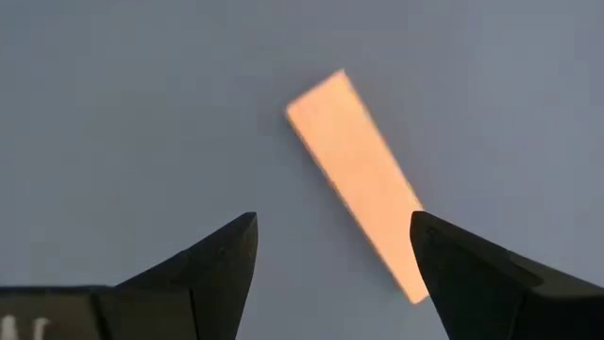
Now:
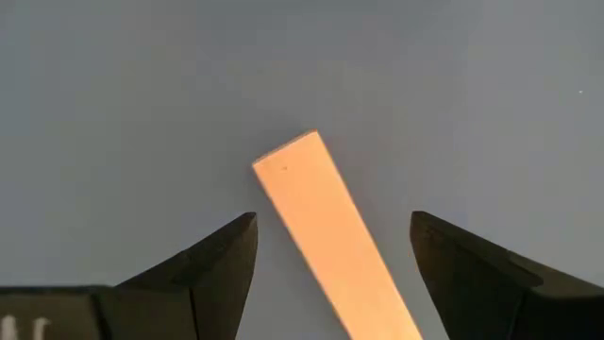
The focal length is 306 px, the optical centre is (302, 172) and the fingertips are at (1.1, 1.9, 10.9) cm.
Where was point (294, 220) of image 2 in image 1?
[330, 166]
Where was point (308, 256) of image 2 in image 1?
[349, 203]
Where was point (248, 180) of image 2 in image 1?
[282, 126]
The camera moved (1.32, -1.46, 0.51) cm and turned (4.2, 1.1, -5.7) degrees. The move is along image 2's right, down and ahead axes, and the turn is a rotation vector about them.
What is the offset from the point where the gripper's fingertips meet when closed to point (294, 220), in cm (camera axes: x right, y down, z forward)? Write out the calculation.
Match in image 1: (330, 166)
Lens distortion: small
With the camera's turn undone = (330, 166) rotated by (-4.2, -1.1, 5.7) degrees = (323, 191)
Shift in x = 323 - 294 = 29 px
Pixels from centre = 323 - 302 = 21 px
Depth = (focal length * move right - pixels from centre * move ahead) / shift = (306 * 1.32 - 21 * 0.51) / 29 = (403.92 - 10.71) / 29 = 393.21 / 29 = 13.6 cm
Right of the camera = (x - centre x) * depth / focal length = (294 - 302) * 13.6 / 306 = -0.4 cm
Down from the camera = (y - centre y) * depth / focal length = (220 - 172) * 13.6 / 306 = 2.1 cm
Offset = (right, down, depth) - fingertips = (-0.4, 2.1, 13.6) - (1.1, 1.9, 10.9) = (-1.5, 0.2, 2.7) cm
Would closing now pinch that exact spot? no
